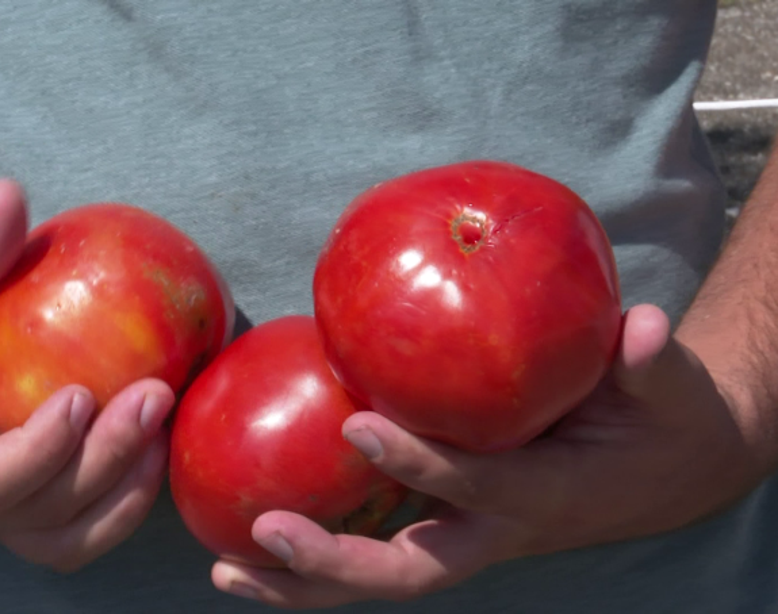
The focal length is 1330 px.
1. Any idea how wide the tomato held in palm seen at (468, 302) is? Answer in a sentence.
In reality, the tomato held in palm seen at (468, 302) is 11.2 cm wide.
